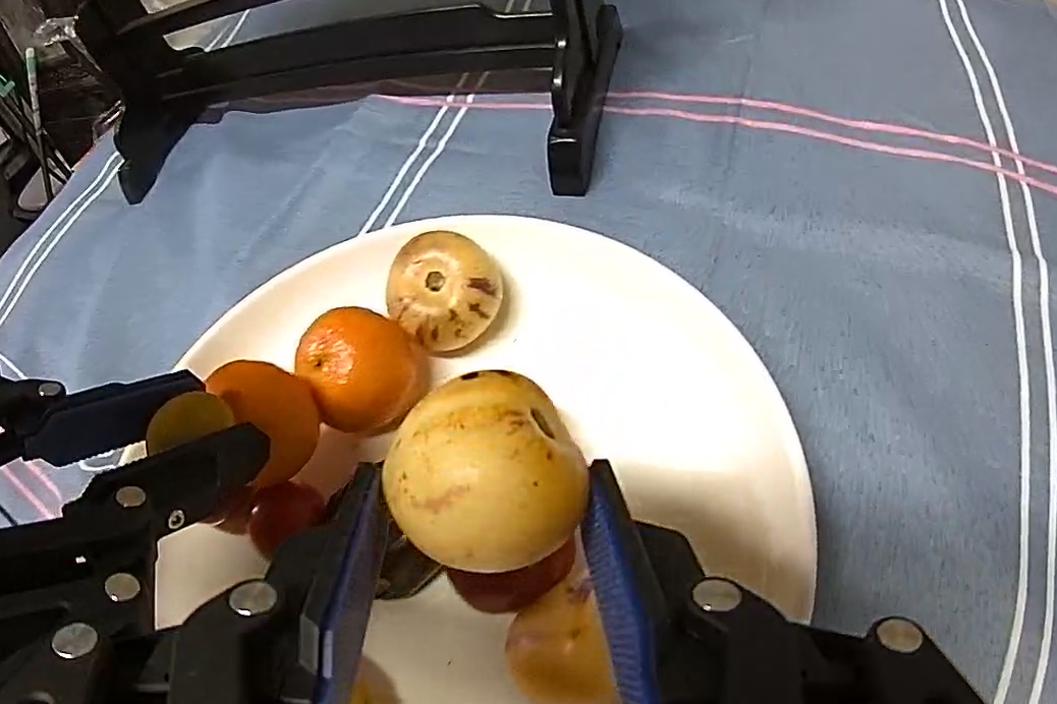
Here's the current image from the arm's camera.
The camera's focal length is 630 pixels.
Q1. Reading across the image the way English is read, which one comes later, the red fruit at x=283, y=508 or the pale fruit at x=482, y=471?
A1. the pale fruit

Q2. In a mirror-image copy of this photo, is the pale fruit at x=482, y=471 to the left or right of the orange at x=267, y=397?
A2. left

